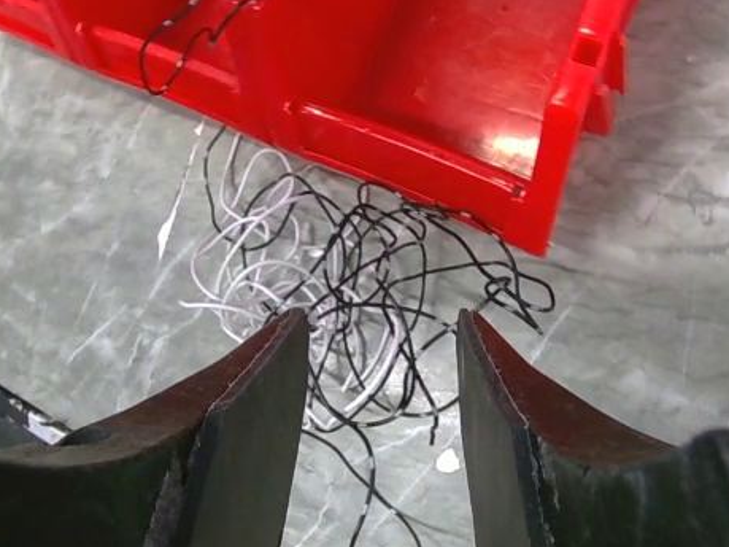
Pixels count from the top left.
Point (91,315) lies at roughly 33.9 centimetres from the camera.
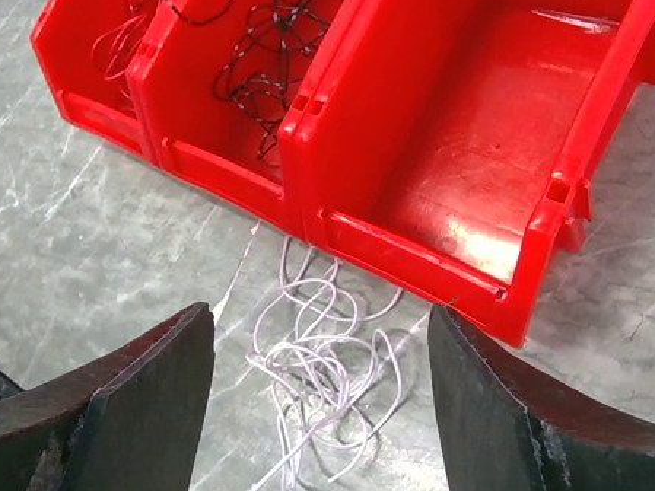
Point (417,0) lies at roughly 27.5 centimetres from the camera.
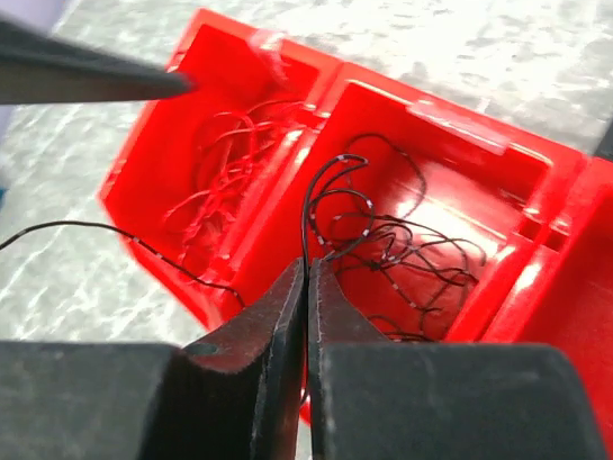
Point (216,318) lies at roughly 23.5 centimetres from the camera.
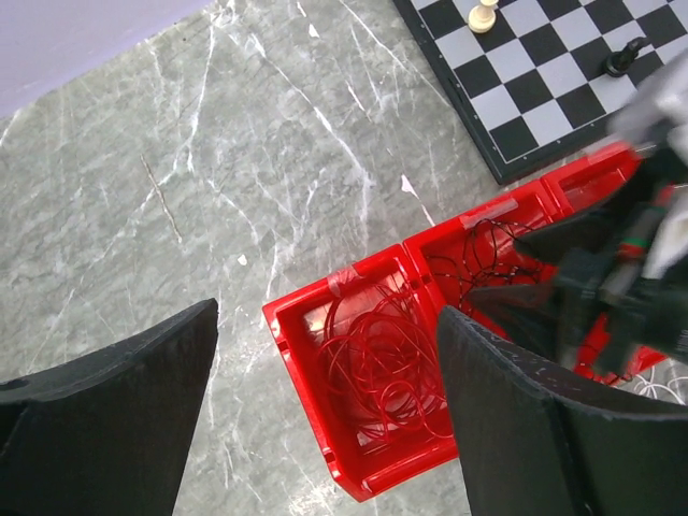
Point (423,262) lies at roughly 32.4 centimetres from the camera.
